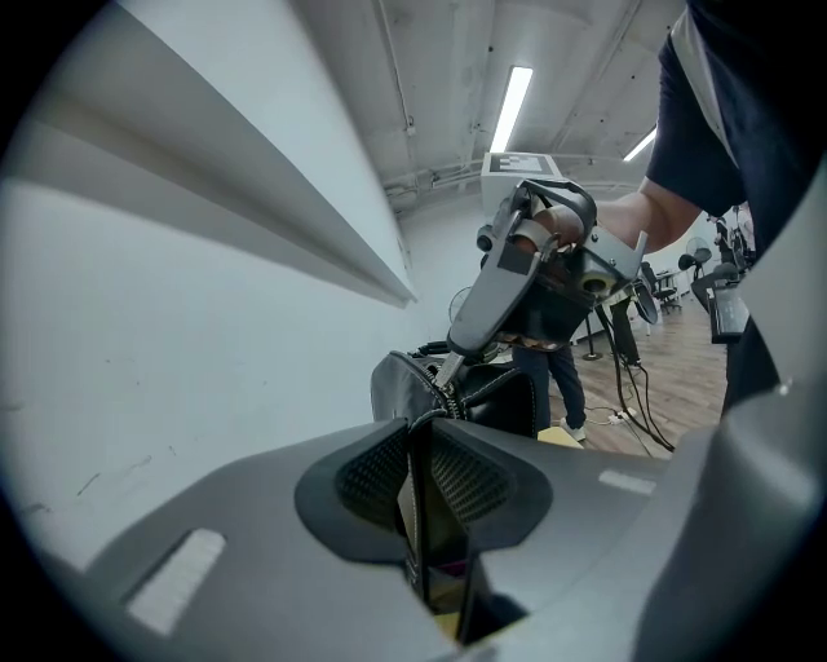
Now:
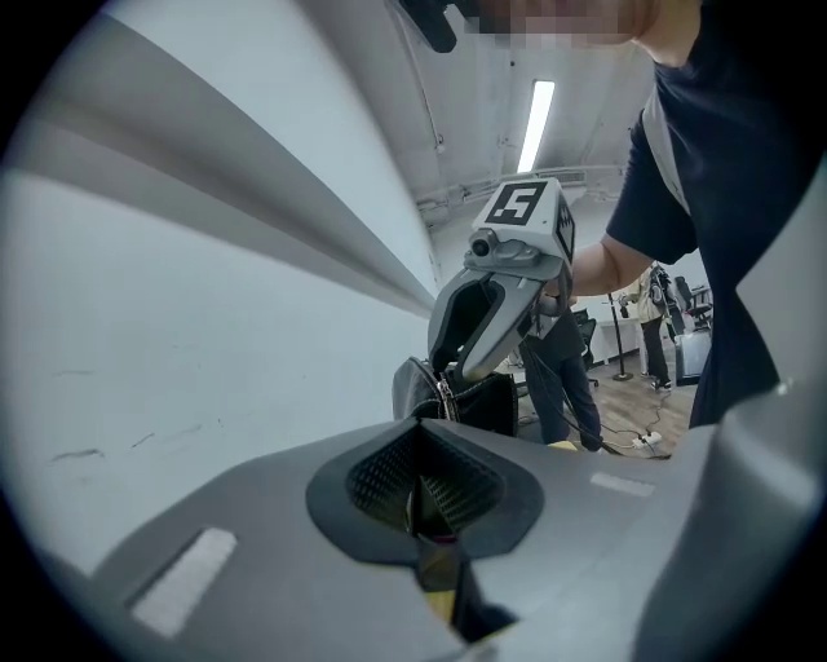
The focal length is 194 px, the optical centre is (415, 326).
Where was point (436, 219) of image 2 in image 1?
[404, 204]
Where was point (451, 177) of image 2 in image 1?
[420, 161]
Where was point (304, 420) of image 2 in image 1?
[272, 431]
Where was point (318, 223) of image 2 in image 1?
[276, 199]
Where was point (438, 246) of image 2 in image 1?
[407, 232]
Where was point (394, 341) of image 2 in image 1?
[367, 333]
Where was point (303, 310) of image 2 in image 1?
[260, 302]
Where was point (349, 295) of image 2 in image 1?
[314, 283]
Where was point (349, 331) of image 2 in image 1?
[316, 324]
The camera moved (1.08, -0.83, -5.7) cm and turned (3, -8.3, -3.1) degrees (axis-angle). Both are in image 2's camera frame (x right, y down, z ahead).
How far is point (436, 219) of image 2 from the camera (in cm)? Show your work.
In image 1: (404, 204)
Lens distortion: too large to triangulate
Estimated depth ≈ 292.6 cm
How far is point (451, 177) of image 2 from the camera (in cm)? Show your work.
In image 1: (420, 161)
Lens distortion: too large to triangulate
Estimated depth ≈ 212.8 cm
